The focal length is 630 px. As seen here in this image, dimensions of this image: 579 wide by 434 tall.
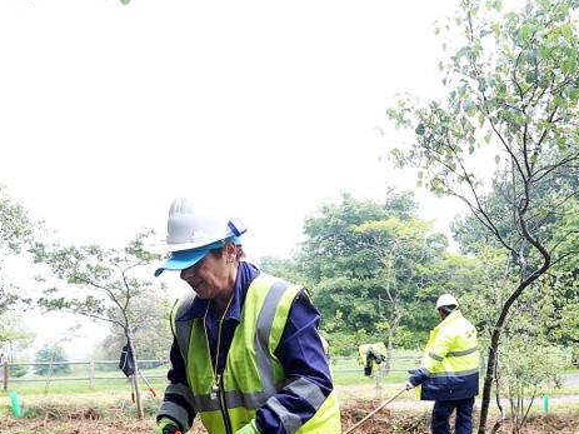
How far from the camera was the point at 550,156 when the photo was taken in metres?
4.06

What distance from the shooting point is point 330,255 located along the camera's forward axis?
100 ft

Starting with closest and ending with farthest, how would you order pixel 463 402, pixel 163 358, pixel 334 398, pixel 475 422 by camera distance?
pixel 334 398 < pixel 463 402 < pixel 475 422 < pixel 163 358

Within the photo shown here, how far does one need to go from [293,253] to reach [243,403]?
30.7 meters

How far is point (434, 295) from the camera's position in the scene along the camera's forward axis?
775 inches

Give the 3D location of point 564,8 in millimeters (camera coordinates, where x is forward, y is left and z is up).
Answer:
(3627, -1583, 1158)

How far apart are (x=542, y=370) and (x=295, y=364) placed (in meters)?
8.01

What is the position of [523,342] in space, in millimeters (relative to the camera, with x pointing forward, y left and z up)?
(9887, -3911, -2102)

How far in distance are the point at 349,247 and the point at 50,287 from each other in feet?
64.8

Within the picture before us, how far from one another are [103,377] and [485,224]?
58.1ft

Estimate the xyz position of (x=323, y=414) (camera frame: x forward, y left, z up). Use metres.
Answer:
(2.88, -0.17, -0.95)

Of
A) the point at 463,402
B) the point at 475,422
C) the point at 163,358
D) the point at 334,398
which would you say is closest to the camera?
the point at 334,398

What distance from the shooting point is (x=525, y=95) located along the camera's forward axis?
12.5 feet

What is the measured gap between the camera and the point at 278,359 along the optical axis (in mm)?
2909

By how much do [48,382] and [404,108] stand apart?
16.7m

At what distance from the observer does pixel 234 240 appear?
3024 millimetres

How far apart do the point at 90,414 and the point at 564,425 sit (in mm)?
9039

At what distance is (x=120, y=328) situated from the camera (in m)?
12.0

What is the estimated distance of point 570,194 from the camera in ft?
14.0

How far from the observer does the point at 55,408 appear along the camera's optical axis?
1256cm

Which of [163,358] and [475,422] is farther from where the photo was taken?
[163,358]

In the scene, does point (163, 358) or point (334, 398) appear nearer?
point (334, 398)
